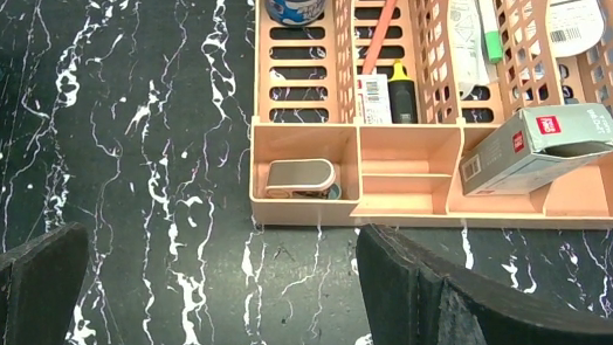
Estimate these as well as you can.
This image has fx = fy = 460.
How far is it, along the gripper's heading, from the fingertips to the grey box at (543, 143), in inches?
4.6

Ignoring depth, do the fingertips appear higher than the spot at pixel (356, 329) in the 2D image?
yes

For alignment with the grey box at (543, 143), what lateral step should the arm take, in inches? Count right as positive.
7.9

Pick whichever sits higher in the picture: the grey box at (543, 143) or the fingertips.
the grey box at (543, 143)

